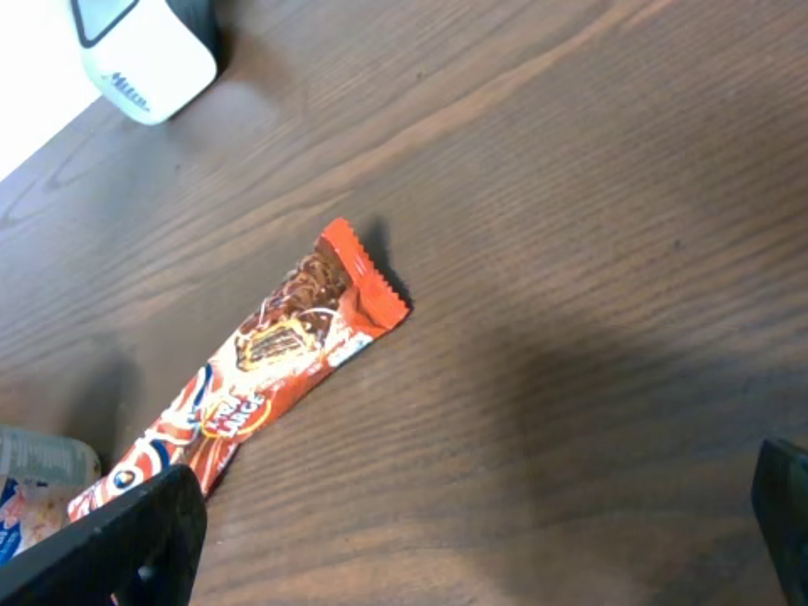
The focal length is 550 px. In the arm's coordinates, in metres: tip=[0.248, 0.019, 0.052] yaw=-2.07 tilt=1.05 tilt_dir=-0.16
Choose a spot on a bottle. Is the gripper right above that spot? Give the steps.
Bottle: at (10, 472)
Spot straight below the gripper: (585, 540)
Error right in the picture ≈ -0.241 m
Error up in the picture ≈ 0.034 m
Picture right, in the arm's axes = (cos(yaw), sin(yaw)) = (cos(-2.07), sin(-2.07)) = (-0.479, -0.878)
Picture up, in the arm's axes = (-sin(yaw), cos(yaw)) = (0.878, -0.479)
Move = error right × picture right + error up × picture up = -0.241 × (-0.479, -0.878) + 0.034 × (0.878, -0.479) = (0.145, 0.195) m
New position = tip + move = (0.248, 0.019) + (0.145, 0.195) = (0.393, 0.214) m
Distance to move = √(0.145² + 0.195²) = 0.243 m
Lined up (within 0.02 m)? 0.243 ≥ 0.02, so no
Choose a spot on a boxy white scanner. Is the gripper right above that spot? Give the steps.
Boxy white scanner: at (150, 39)
Spot straight below the gripper: (585, 540)
Error right in the picture ≈ -0.260 m
Error up in the picture ≈ 0.328 m
Picture right, in the arm's axes = (cos(yaw), sin(yaw)) = (cos(-2.07), sin(-2.07)) = (-0.479, -0.878)
Picture up, in the arm's axes = (-sin(yaw), cos(yaw)) = (0.878, -0.479)
Move = error right × picture right + error up × picture up = -0.260 × (-0.479, -0.878) + 0.328 × (0.878, -0.479) = (0.413, 0.071) m
New position = tip + move = (0.248, 0.019) + (0.413, 0.071) = (0.661, 0.090) m
Distance to move = √(0.413² + 0.071²) = 0.419 m
Lined up (within 0.02 m)? 0.419 ≥ 0.02, so no
